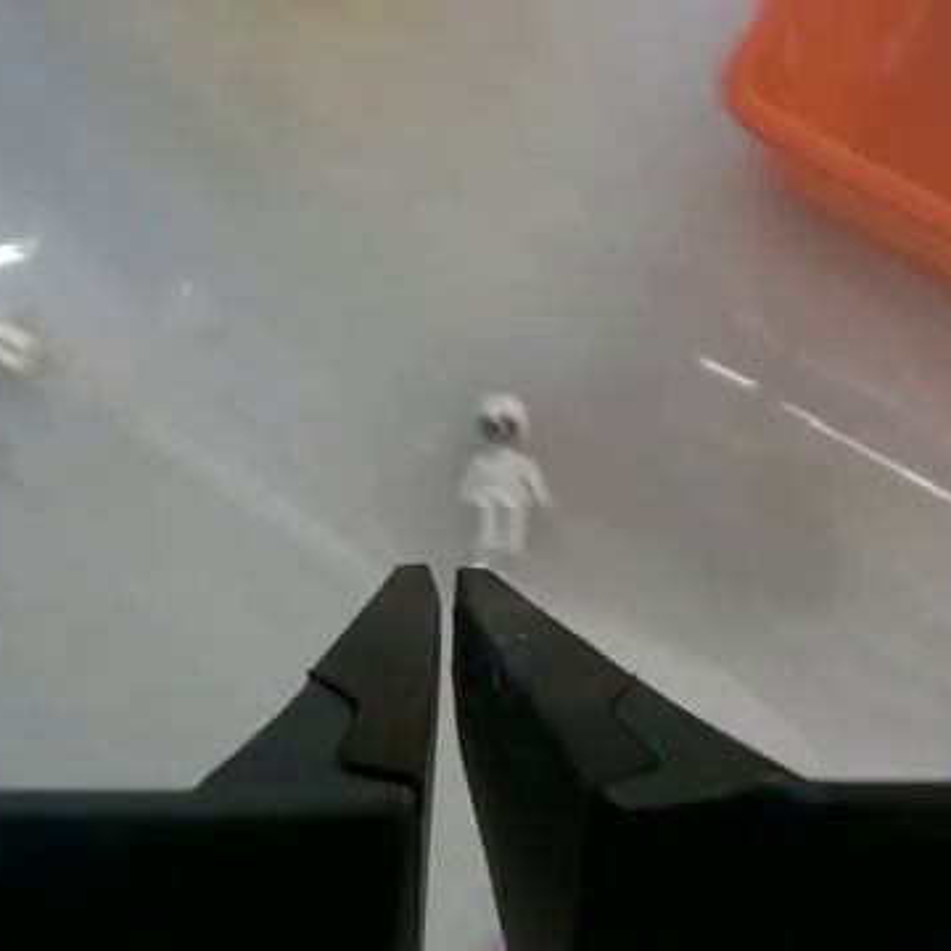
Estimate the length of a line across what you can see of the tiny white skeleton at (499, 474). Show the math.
Physical size ≈ 3.5 cm
Endpoints: (481, 409), (522, 554)
Size in pixels = √((522 - 481)² + (554 - 409)²) = 151 px
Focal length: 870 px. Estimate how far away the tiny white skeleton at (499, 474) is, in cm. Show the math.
Distance from the camera = focal length × physical size / size in pixels = 870 × 3.5 / 151 = 20.2 cm
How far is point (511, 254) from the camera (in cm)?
20.1
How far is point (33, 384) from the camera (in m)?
0.232
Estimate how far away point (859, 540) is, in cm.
18.8
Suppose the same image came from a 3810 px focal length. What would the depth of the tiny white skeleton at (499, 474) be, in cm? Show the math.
Distance from the camera = focal length × physical size / size in pixels = 3810 × 3.5 / 151 = 88.3 cm
